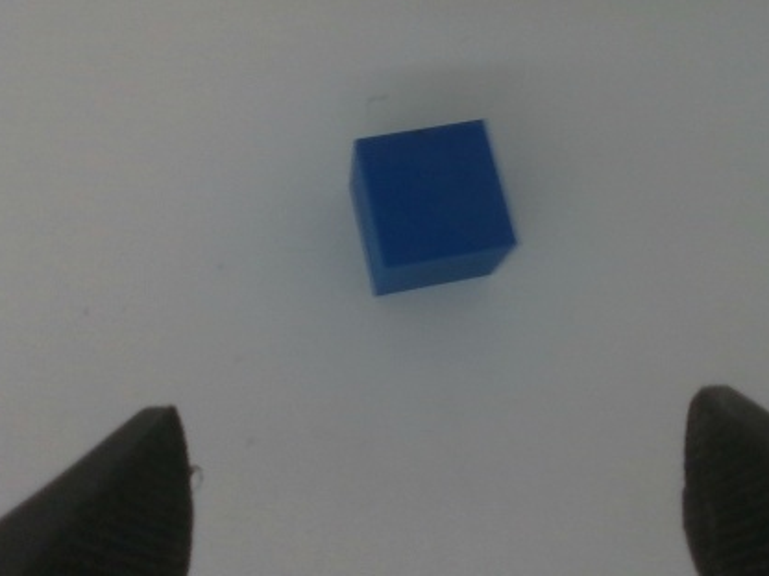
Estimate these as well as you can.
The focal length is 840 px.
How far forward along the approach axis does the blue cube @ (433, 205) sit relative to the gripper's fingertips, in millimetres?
192
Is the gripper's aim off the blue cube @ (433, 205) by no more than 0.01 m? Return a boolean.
false
